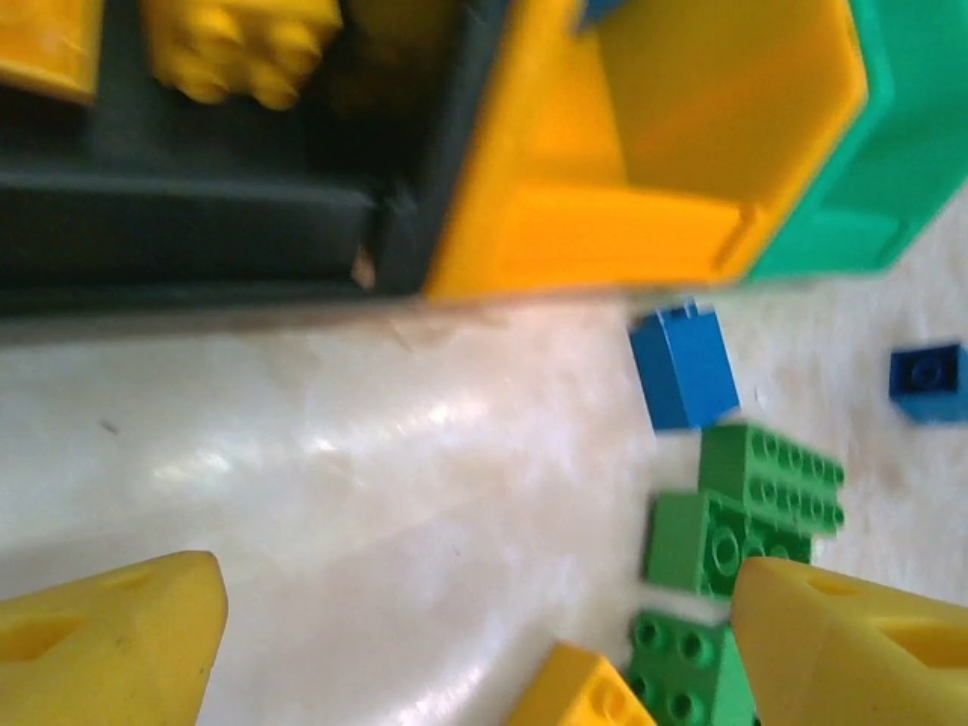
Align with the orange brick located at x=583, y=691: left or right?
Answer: Right
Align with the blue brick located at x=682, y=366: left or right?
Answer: Right
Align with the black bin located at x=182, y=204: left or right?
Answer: Left
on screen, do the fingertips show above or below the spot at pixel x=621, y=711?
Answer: Above
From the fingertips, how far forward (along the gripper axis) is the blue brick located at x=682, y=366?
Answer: Around 11.3 cm
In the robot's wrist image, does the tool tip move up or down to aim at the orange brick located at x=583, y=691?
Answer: Down
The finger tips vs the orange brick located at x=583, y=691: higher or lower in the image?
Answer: Higher
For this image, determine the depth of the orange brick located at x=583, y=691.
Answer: Around 15.4 cm
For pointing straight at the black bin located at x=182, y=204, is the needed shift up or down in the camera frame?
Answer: Up
